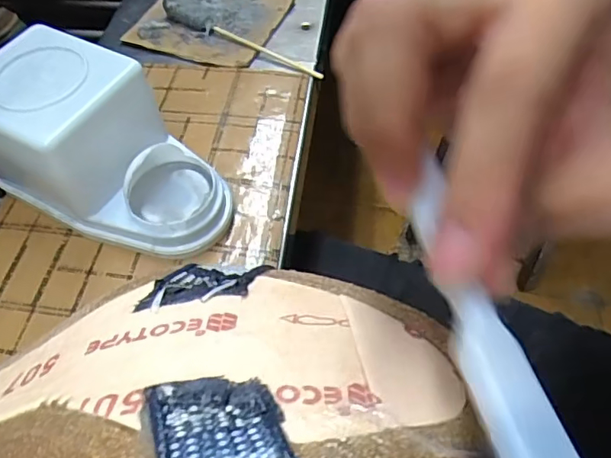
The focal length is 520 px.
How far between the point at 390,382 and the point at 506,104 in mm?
72

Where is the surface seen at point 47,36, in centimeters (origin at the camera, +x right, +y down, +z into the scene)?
(-19.0, -14.2, 37.2)

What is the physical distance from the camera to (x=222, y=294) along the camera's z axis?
0.171 metres

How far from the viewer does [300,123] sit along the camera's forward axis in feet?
1.517

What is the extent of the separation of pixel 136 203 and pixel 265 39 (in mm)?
251

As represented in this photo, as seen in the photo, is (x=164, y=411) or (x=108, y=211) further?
(x=108, y=211)

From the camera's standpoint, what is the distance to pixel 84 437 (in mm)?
123

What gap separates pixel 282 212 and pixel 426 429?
0.968 feet

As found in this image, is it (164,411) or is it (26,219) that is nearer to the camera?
(164,411)

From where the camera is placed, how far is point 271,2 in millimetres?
564

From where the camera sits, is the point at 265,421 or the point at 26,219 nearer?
the point at 265,421

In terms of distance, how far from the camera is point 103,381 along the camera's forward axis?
0.142 metres

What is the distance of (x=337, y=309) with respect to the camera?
0.536 feet

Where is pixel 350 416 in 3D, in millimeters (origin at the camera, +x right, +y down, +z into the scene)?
(10, 44, 124)

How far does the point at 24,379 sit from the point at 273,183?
0.279 meters

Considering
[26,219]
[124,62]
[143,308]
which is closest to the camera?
[143,308]

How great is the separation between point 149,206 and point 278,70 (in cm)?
20.6

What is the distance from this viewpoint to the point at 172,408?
0.405ft

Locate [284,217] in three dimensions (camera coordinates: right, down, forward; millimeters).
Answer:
(-17, -9, 407)

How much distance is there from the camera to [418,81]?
12.5 centimetres

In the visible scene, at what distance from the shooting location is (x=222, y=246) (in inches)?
15.30

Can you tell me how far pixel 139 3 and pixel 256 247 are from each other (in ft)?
1.212

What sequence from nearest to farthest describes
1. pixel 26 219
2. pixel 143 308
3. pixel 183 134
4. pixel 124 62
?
pixel 143 308
pixel 124 62
pixel 26 219
pixel 183 134
